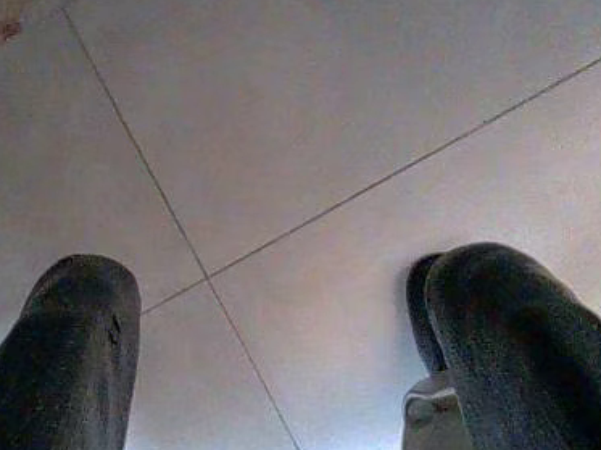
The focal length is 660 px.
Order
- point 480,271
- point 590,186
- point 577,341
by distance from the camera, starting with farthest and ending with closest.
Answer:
1. point 590,186
2. point 480,271
3. point 577,341

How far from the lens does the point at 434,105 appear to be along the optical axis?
0.62 m

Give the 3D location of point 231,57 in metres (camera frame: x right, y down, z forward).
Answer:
(-0.070, -0.165, 0.650)

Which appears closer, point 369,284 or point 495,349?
point 495,349

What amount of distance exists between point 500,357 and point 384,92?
568 millimetres

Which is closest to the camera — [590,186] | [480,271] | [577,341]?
[577,341]

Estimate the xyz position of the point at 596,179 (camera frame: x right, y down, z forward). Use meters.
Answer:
(0.263, -0.040, 0.611)

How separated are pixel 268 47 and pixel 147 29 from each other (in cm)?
12.9

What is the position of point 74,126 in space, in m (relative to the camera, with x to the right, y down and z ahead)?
(-0.239, -0.104, 0.679)

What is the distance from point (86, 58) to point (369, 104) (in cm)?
29.9

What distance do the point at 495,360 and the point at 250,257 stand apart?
57.2 centimetres

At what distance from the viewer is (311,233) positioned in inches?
25.17

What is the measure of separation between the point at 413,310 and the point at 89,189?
1.158 feet

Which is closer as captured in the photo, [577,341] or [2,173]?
[577,341]

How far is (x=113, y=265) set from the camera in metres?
0.10

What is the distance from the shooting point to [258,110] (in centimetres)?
64.6

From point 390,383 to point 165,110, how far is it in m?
0.35

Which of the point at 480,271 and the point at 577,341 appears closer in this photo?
the point at 577,341

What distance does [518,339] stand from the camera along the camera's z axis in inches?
3.04

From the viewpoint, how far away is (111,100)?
671 mm

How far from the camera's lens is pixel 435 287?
0.346ft

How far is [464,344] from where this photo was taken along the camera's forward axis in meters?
0.09

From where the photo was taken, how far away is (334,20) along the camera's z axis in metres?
0.63
